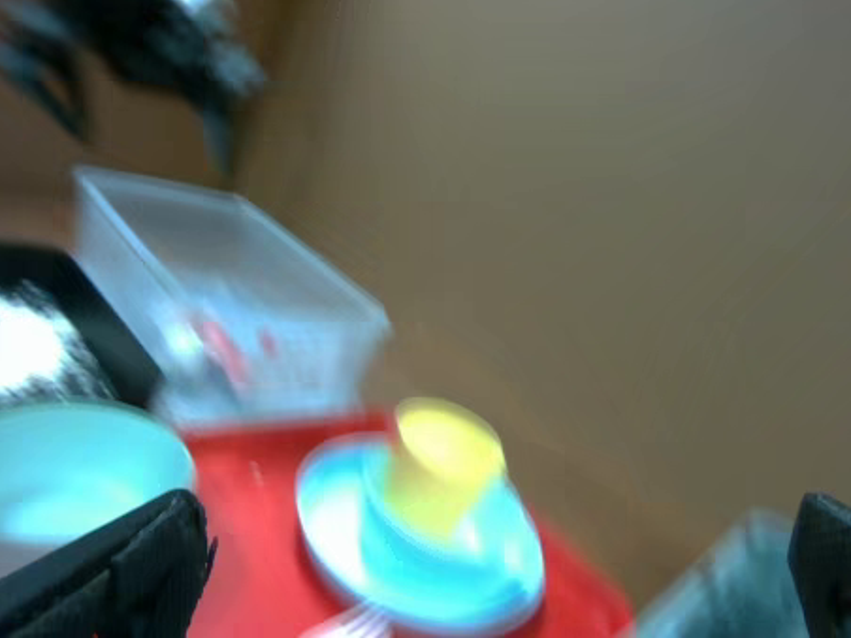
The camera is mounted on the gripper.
Find the gripper displacement, left-right and up-down in the camera view, that aligns it with the red tray at pixel column 268, row 599. [m] Count left and up as positive. 0.133, -0.230
how much further forward from the fingertips to the red tray at pixel column 268, row 599
[m] 0.171
